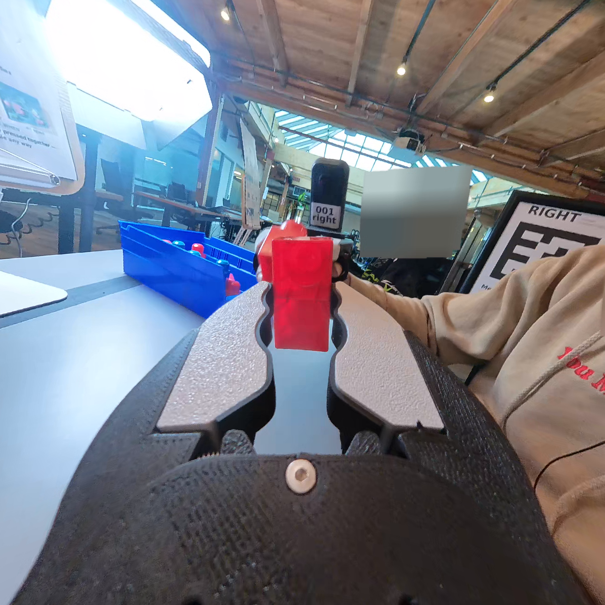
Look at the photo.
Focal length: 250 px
Of the spot at pixel (456, 8) and the spot at pixel (563, 205), the more remote from the camera is the spot at pixel (456, 8).
Of the spot at pixel (24, 414) and the spot at pixel (590, 100), the more remote from the camera is the spot at pixel (590, 100).
Of the spot at pixel (325, 280) and the spot at pixel (44, 158), the more remote from the camera is the spot at pixel (44, 158).
